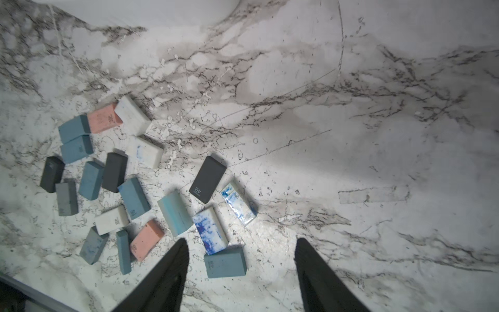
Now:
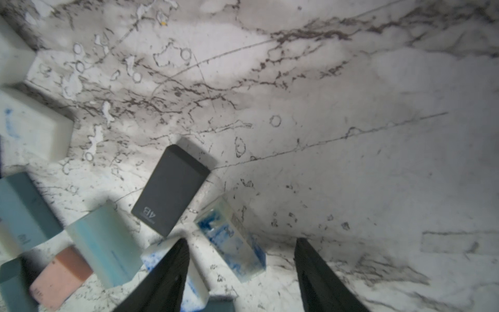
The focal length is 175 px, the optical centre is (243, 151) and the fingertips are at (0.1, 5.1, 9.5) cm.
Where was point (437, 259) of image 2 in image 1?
[350, 207]
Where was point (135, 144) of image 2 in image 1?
[191, 158]
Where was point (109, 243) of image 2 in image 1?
[177, 209]
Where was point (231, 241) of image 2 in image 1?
[238, 201]
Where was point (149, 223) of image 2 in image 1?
[197, 196]
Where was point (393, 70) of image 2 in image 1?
[303, 114]
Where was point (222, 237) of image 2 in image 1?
[233, 199]
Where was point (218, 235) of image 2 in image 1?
[231, 198]
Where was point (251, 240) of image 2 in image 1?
[249, 204]
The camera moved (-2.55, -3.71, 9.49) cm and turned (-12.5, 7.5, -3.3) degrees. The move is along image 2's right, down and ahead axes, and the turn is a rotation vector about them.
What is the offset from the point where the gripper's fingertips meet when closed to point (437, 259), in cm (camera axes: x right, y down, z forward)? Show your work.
In image 1: (350, 207)
Lens distortion: small
Corrected for the turn = (350, 207) rotated by (12.5, -7.5, 3.3) degrees = (315, 170)
Parallax in x = 315 - 437 = -122 px
Pixels from centre = 315 - 243 = 72 px
Depth = (focal length * move right - pixels from centre * move ahead) / parallax = (175 * (-2.55) - 72 * 9.49) / (-122) = (-446.25 - 683.28) / (-122) = -1129.53 / (-122) = 9.3 cm
Right of the camera ~ 10.3 cm
Down from the camera ~ 5.3 cm
From the fingertips = (right, down, depth) - fingertips = (10.3, 5.3, 9.3) - (0.1, 5.1, 9.5) = (10.2, 0.2, -0.2) cm
Between the fingers? no
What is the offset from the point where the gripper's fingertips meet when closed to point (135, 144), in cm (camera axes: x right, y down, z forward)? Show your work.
In image 1: (191, 158)
Lens distortion: small
Corrected for the turn = (191, 158) rotated by (12.5, -7.5, 3.3) degrees = (164, 115)
Parallax in x = 164 - 135 = 29 px
Pixels from centre = 164 - 243 = -79 px
Depth = (focal length * move right - pixels from centre * move ahead) / parallax = (175 * (-2.55) - (-79) * 9.49) / 29 = (-446.25 - (-749.71)) / 29 = 303.46 / 29 = 10.5 cm
Right of the camera = (x - centre x) * depth / focal length = (135 - 243) * 10.5 / 175 = -6.5 cm
Down from the camera = (y - centre y) * depth / focal length = (144 - 151) * 10.5 / 175 = -0.4 cm
From the fingertips = (right, down, depth) - fingertips = (-6.5, -0.4, 10.5) - (0.1, 5.1, 9.5) = (-6.6, -5.5, 1.0) cm
Between the fingers? no
